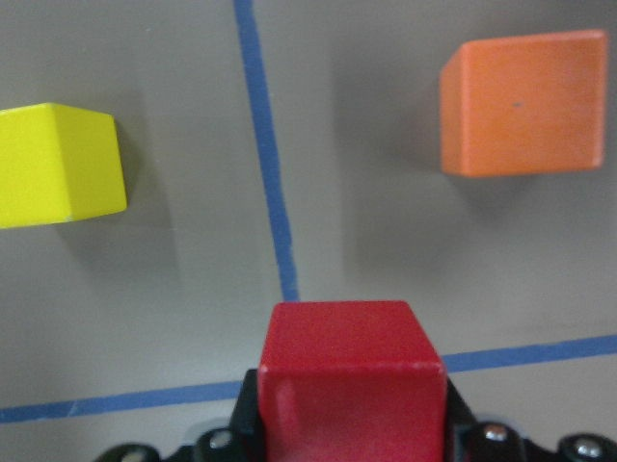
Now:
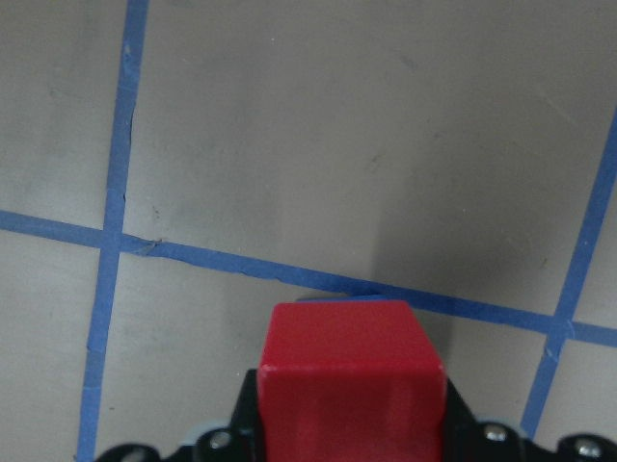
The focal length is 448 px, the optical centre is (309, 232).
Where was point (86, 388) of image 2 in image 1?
out of view
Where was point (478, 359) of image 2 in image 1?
out of view
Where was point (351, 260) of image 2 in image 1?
out of view
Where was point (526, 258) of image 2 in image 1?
out of view
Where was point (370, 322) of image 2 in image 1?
moved
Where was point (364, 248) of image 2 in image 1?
out of view
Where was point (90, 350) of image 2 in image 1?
out of view
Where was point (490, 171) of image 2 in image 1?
out of view
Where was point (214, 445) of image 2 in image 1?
on the gripper
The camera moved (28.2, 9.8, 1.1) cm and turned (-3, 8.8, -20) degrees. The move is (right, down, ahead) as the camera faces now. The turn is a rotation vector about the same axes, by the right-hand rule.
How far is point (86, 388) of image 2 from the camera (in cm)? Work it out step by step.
In image 1: out of view, so can't triangulate
Depth ≈ 24.6 cm
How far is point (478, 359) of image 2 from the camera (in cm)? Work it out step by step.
In image 1: out of view, so can't triangulate
Depth ≈ 23.9 cm
